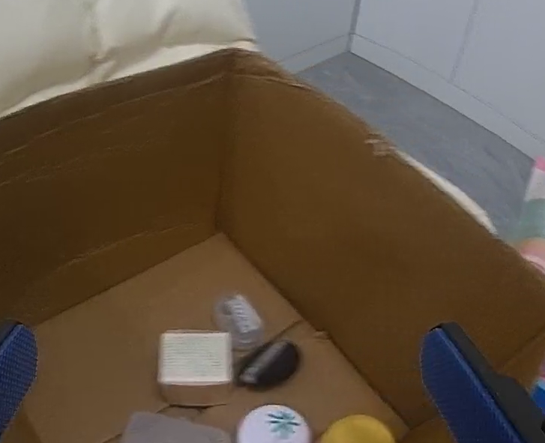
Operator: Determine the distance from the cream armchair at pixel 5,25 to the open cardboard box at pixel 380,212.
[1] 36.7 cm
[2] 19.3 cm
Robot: 1
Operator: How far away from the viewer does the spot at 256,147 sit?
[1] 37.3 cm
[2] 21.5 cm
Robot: 1
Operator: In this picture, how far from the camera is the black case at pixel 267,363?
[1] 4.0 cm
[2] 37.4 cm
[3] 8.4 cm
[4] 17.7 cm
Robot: 2
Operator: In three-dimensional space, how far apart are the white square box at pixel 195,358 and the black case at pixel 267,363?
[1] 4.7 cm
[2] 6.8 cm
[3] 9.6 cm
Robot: 2
